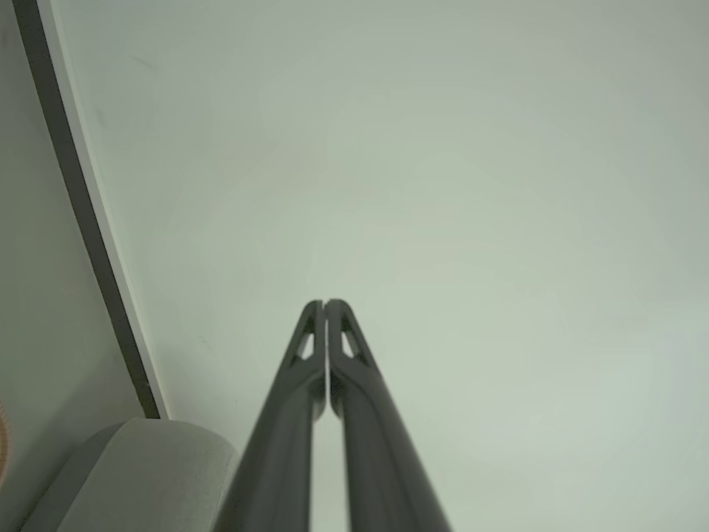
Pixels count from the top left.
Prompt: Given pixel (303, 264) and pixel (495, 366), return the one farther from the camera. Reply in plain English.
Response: The farther one is pixel (495, 366).

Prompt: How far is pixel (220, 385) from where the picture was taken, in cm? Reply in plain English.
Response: I'd say 87.3 cm.

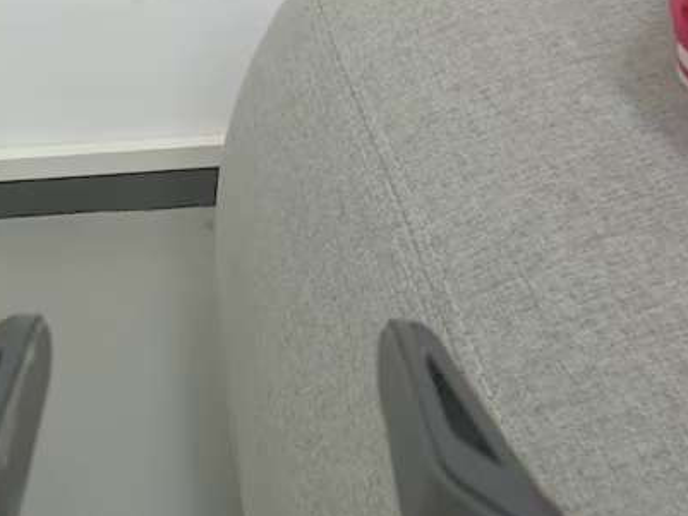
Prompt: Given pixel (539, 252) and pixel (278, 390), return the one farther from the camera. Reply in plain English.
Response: The farther one is pixel (278, 390).

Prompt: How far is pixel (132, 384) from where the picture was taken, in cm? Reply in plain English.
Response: I'd say 59.4 cm.

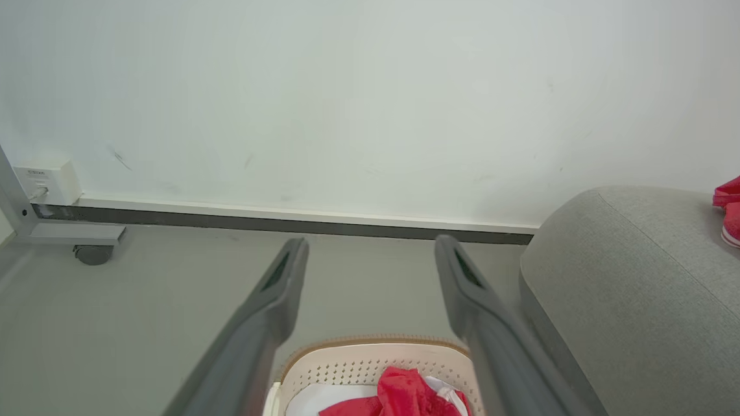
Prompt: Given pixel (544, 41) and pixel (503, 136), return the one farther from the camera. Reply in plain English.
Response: The farther one is pixel (503, 136).

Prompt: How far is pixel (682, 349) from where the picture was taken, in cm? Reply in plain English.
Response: I'd say 37.4 cm.

